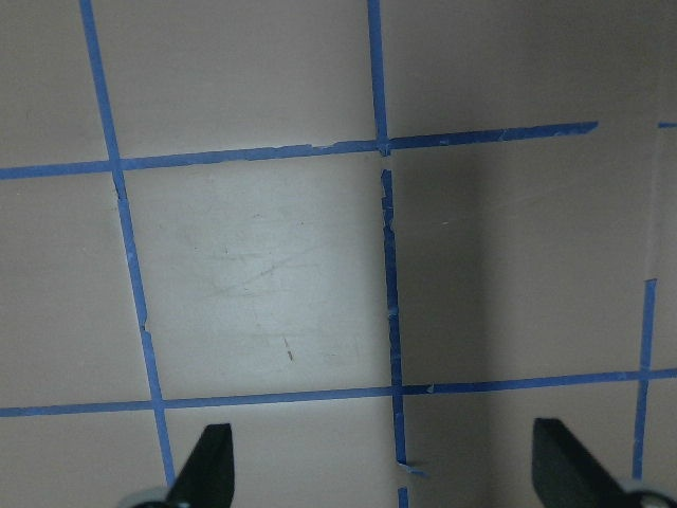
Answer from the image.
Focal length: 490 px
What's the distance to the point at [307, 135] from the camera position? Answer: 429 mm
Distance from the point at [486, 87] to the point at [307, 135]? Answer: 158 mm
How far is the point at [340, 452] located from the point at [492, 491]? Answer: 166 mm
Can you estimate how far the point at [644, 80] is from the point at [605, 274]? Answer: 171 mm
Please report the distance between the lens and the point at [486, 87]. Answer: 417 mm
